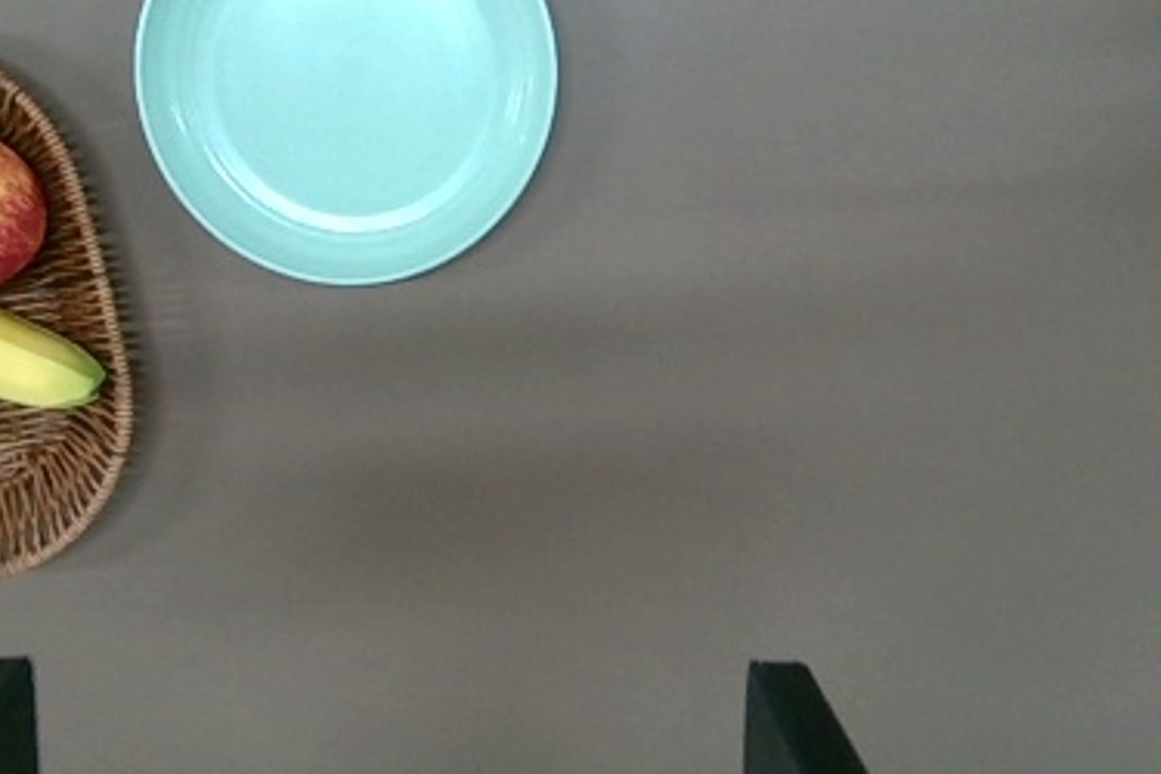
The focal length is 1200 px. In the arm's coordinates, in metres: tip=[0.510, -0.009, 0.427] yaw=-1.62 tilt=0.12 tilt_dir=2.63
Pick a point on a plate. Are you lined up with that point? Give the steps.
Plate: pixel (348, 51)
Where the gripper would land: (496, 195)
Error right in the picture ≈ -0.071 m
Error up in the picture ≈ 0.069 m
Picture right, in the arm's axes = (cos(yaw), sin(yaw)) = (cos(-1.62), sin(-1.62)) = (-0.049, -0.999)
Picture up, in the arm's axes = (-sin(yaw), cos(yaw)) = (0.999, -0.049)
Move = error right × picture right + error up × picture up = -0.071 × (-0.049, -0.999) + 0.069 × (0.999, -0.049) = (0.072, 0.068) m
New position = tip + move = (0.510, -0.009) + (0.072, 0.068) = (0.582, 0.059) m
Distance to move = √(0.072² + 0.068²) = 0.099 m
Lined up (within 0.02 m)? 0.099 ≥ 0.02, so no
